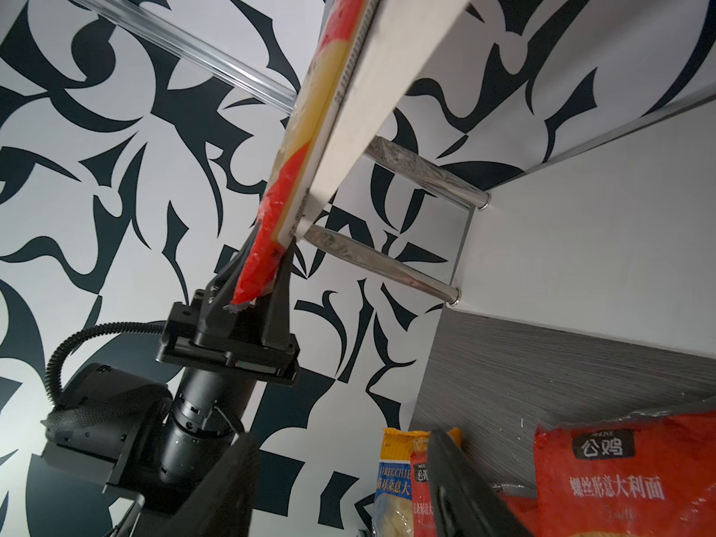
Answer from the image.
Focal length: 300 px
(1) Between point 383,368 and point 498,372, which is nearer the lens?
Solution: point 498,372
(2) what is distance of point 63,246 to the camera
(Unit: inches)
Solution: approximately 20 inches
(3) Let me know the depth of point 557,405. (Unit: inches)
Solution: approximately 14 inches
(4) Work out how far point 504,496 is from point 498,372. (Unit: inches)
Solution: approximately 6 inches
(5) What's the camera's distance to point 125,178 in inches?
Solution: approximately 21 inches
(6) How far away does point 611,236 sit from the point where this was shot in inches?
Solution: approximately 12 inches
